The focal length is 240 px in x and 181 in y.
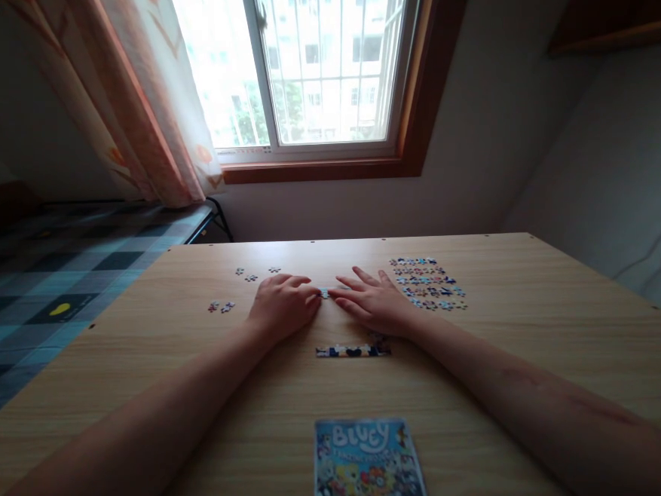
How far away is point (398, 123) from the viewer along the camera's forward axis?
3.492 ft

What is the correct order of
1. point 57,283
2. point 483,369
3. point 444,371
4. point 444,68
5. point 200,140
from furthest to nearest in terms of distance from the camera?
point 200,140, point 444,68, point 57,283, point 444,371, point 483,369

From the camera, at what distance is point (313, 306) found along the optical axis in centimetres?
39.4

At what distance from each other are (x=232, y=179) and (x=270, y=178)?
0.18 metres

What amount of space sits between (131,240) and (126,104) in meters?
0.59

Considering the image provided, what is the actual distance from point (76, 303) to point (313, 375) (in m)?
0.65

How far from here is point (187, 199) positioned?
0.98m

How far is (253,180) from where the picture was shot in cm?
109.8

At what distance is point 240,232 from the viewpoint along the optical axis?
1.25 m

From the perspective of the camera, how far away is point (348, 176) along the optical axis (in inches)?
43.74

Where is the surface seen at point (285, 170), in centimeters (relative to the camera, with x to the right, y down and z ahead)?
(-21.1, -48.0, 109.6)

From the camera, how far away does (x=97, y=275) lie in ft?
2.12

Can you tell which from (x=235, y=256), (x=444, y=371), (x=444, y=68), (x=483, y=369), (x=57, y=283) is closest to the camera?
(x=483, y=369)

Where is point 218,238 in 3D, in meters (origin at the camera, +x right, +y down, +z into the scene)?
(-0.571, -0.065, 1.188)

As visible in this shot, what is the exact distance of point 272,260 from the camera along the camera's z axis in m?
0.53

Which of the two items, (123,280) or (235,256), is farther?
(123,280)

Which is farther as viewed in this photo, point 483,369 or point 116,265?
point 116,265

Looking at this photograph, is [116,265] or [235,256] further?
[116,265]

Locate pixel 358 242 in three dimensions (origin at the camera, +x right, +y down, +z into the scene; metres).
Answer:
(0.067, -0.019, 0.598)

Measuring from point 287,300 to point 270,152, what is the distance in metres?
1.06

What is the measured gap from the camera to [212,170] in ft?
3.42

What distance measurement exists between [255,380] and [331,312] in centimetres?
15.6

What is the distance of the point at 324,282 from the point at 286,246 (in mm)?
179
